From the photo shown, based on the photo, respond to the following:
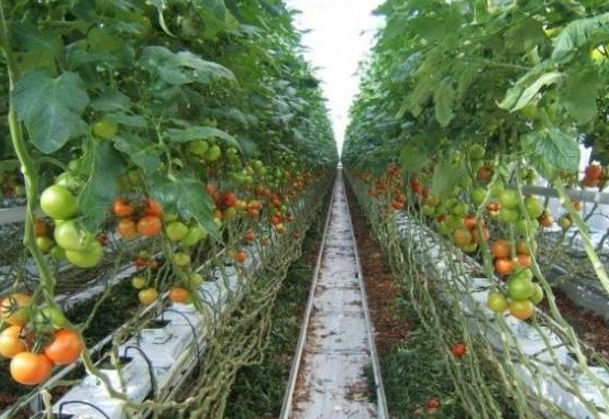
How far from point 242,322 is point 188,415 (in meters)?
0.62

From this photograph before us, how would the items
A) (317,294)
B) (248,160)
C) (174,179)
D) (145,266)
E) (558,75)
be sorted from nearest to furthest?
(558,75) → (174,179) → (145,266) → (248,160) → (317,294)

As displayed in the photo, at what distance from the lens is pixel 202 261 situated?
5.91m

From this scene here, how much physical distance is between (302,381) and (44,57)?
3474mm

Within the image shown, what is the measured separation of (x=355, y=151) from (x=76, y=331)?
915 centimetres

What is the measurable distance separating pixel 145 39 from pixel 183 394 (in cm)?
230

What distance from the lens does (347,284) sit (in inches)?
280

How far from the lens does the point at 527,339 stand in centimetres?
294

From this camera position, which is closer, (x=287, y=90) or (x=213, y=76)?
(x=213, y=76)

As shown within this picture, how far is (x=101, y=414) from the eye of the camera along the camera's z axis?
6.69 feet

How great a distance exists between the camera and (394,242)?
580cm

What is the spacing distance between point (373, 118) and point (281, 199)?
2086 millimetres

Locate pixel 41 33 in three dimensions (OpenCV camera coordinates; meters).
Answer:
(-0.50, -0.33, 1.07)

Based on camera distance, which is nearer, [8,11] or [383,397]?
[8,11]

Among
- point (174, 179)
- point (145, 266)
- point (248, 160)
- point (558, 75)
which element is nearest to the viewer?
point (558, 75)

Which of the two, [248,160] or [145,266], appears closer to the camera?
[145,266]

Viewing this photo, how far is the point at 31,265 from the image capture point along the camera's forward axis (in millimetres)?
4590

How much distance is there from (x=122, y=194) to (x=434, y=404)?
2.58 metres

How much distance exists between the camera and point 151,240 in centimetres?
293

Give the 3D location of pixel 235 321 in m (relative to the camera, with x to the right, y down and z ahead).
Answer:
(-0.51, 0.84, 4.15)

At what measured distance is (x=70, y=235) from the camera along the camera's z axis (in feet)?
3.25

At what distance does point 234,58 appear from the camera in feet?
6.63

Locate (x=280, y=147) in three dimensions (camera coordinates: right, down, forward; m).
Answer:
(-0.19, -0.49, 4.46)
